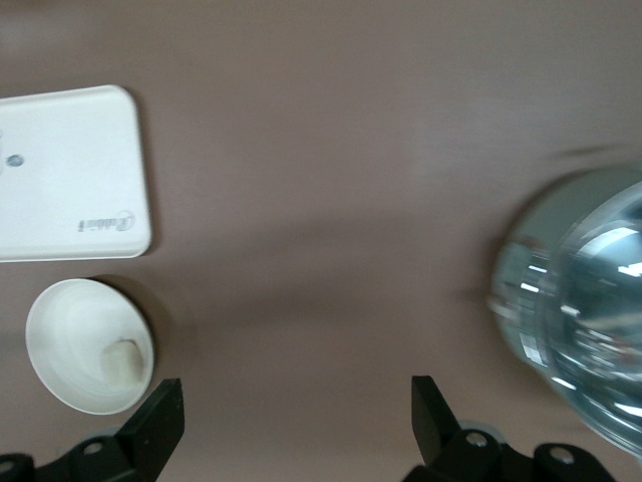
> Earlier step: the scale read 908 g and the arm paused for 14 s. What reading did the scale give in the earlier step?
The scale read 908 g.
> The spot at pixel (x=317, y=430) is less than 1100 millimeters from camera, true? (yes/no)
yes
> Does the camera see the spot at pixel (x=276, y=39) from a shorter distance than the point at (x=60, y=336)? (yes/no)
yes
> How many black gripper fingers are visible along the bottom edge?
Two.
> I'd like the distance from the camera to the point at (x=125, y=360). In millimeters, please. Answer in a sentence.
The distance between the lens and the point at (x=125, y=360) is 533 millimeters.
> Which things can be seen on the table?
A white rectangular object with rounded corners, a round white container with a small pale piece inside, and a shiny clear glass-like vessel are in view.
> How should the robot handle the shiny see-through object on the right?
Grip it gently and move slowly.
